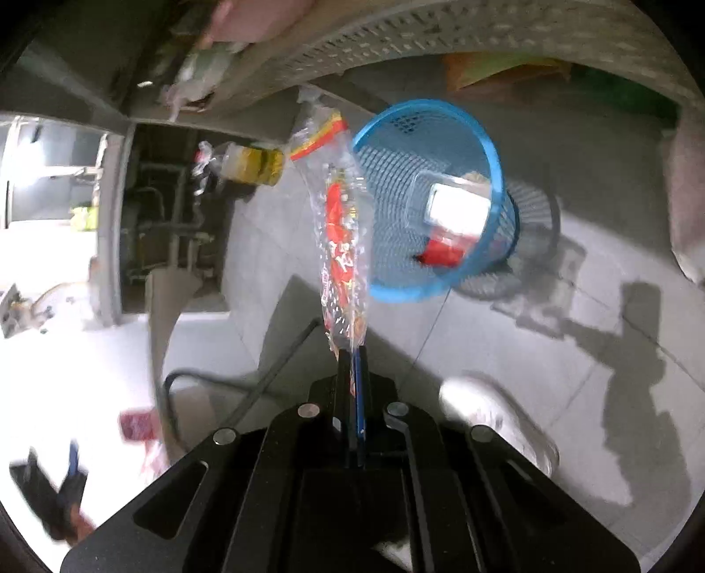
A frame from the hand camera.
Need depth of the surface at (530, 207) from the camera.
35.6 cm

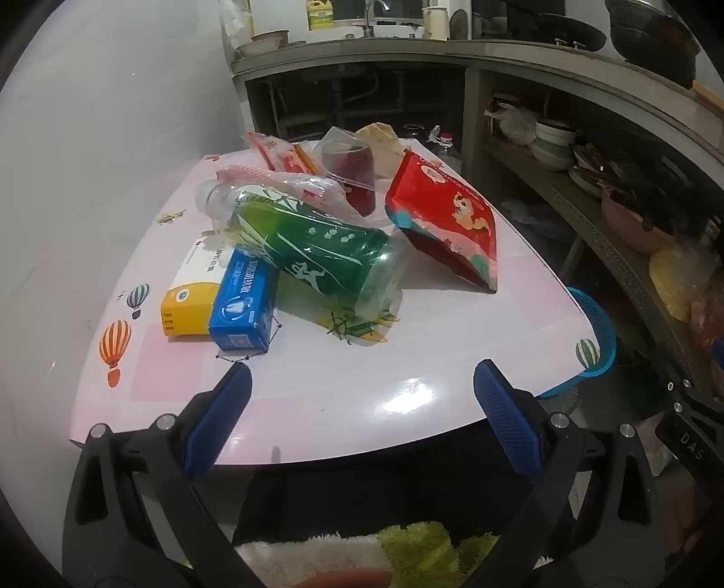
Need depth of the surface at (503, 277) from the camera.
26.2 cm

